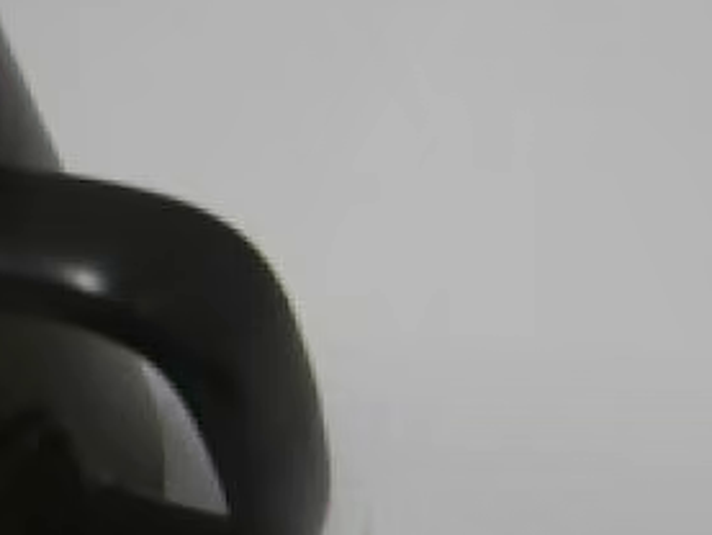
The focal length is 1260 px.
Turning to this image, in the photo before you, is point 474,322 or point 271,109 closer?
point 474,322

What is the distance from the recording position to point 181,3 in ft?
0.84

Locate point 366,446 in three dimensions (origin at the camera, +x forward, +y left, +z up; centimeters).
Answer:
(17.4, -0.1, -2.5)

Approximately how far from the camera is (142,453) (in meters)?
0.16

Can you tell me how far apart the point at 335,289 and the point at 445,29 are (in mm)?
72

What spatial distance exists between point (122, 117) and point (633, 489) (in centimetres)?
11.6

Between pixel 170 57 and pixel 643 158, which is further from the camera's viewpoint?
pixel 170 57

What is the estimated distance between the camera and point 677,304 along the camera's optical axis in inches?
7.40

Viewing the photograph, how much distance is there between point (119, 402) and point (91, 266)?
0.170 ft

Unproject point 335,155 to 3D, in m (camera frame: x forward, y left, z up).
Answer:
(0.219, 0.004, 0.019)

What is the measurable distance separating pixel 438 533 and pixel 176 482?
0.118 feet

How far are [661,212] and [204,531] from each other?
10.1 centimetres

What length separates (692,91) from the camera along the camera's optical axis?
225mm

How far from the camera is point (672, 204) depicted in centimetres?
20.4

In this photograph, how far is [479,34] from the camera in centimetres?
24.2

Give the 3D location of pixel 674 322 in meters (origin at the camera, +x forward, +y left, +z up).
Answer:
(0.185, -0.048, -0.008)

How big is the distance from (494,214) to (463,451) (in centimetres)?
4.8

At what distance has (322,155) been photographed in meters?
0.22

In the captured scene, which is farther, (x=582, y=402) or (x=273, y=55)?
(x=273, y=55)

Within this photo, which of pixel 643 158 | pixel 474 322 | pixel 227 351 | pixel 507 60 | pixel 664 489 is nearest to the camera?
pixel 227 351

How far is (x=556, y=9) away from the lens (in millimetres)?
246

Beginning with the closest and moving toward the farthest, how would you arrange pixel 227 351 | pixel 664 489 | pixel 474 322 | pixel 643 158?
1. pixel 227 351
2. pixel 664 489
3. pixel 474 322
4. pixel 643 158

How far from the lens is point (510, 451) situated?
171mm
